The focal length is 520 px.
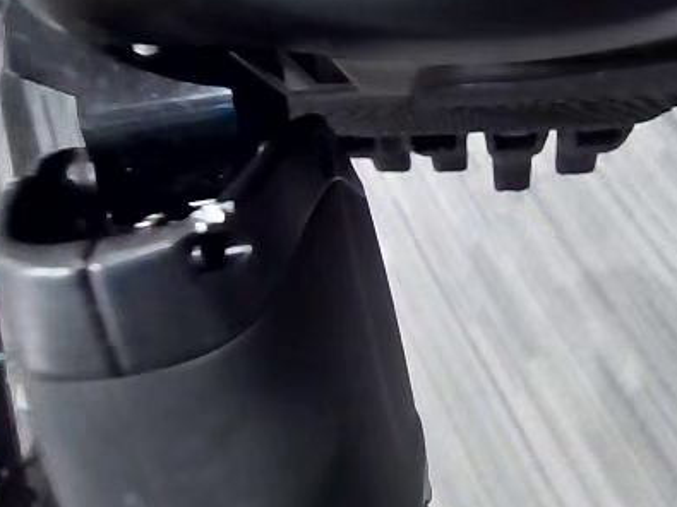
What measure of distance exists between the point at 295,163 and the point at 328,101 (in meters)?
0.01

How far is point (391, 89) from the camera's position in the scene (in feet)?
0.22

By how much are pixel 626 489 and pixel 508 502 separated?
0.602 feet

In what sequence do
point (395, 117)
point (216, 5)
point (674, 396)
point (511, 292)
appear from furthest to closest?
point (511, 292) → point (674, 396) → point (395, 117) → point (216, 5)

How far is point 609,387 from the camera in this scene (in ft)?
2.11

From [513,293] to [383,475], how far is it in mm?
728

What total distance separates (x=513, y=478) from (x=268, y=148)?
0.81m

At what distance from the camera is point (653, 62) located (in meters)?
0.06

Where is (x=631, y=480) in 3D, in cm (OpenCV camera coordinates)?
(36.9, 28.9, 62.1)

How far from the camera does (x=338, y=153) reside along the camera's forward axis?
72 millimetres

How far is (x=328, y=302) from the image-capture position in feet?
0.21

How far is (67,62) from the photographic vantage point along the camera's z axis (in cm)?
6.6

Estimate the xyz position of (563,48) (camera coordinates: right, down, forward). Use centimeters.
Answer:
(2.4, -2.2, 5.2)

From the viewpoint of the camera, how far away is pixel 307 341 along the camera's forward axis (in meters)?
0.06

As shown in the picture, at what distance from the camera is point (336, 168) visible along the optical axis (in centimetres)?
7.0

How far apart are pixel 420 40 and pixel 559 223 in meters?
0.72

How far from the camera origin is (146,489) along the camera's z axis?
0.07 meters

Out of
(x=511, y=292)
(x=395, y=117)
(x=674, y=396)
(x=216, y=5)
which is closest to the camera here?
(x=216, y=5)

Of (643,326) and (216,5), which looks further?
(643,326)

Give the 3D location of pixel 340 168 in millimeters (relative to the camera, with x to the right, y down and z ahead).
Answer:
(0, -12, 71)

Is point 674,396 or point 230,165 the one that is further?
point 674,396

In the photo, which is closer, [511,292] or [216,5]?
[216,5]

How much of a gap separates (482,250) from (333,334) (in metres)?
0.77
